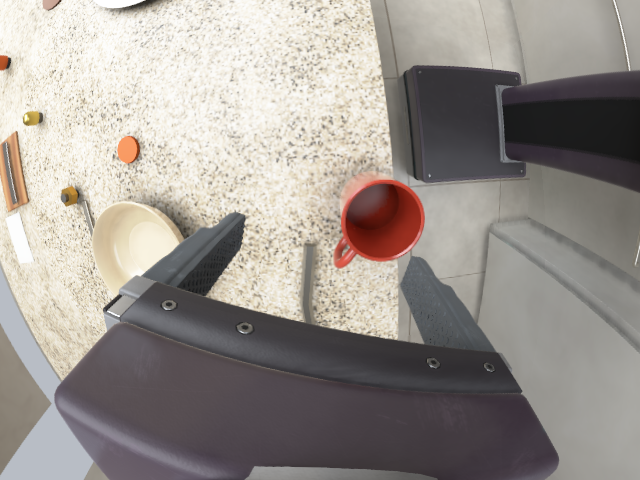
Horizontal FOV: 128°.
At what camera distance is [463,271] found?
125.6cm

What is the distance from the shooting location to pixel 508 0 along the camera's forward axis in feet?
2.59

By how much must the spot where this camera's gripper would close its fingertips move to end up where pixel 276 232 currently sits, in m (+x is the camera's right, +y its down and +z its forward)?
(-0.063, -0.018, 0.203)

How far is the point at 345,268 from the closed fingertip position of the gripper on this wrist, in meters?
0.22

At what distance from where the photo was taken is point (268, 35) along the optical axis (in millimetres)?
297

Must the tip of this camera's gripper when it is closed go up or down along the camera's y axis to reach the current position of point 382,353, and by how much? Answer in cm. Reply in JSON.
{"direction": "down", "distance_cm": 2.2}

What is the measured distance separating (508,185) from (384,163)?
109.6 centimetres

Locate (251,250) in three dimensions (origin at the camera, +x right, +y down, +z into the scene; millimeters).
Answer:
(-97, 15, 399)

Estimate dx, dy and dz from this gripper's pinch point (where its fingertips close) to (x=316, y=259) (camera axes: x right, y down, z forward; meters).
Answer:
(-0.009, 0.019, 0.215)

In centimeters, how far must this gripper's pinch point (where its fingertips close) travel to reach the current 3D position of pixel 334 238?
20.4

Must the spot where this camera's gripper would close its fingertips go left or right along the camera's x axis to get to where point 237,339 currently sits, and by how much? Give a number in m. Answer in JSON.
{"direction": "left", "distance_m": 0.023}

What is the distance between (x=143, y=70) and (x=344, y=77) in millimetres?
288

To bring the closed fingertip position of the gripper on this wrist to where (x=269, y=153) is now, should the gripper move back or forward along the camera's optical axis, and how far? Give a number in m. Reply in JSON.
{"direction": "forward", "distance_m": 0.166}

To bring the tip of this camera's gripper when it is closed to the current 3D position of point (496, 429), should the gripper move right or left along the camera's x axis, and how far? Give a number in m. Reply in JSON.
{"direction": "right", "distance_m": 0.036}

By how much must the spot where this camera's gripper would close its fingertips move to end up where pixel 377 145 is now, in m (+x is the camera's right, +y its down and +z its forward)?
(0.068, -0.127, 0.159)

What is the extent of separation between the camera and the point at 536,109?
59.1cm

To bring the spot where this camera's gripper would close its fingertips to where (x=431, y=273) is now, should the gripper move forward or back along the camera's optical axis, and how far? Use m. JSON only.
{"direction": "back", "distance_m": 0.024}

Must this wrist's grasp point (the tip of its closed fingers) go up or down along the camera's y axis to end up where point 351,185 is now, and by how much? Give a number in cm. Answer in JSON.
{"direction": "up", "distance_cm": 6.8}

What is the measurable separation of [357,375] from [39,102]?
2.175 feet

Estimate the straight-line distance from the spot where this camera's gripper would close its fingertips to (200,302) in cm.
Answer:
12.1
